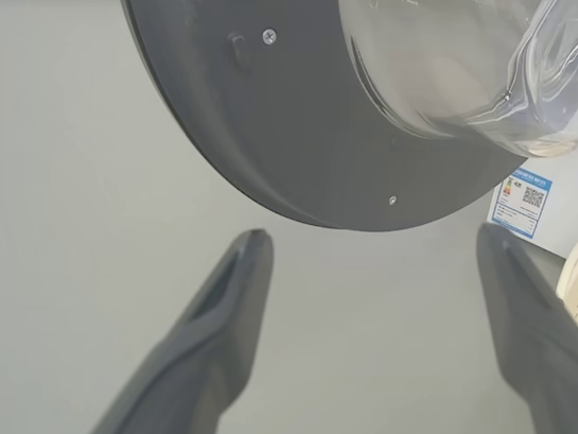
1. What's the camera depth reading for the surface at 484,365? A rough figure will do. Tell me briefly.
The surface at 484,365 sits about 57 cm away.
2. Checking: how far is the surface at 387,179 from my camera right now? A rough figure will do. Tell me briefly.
It's roughly 34 cm from the lens.
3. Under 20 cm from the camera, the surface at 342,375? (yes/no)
no
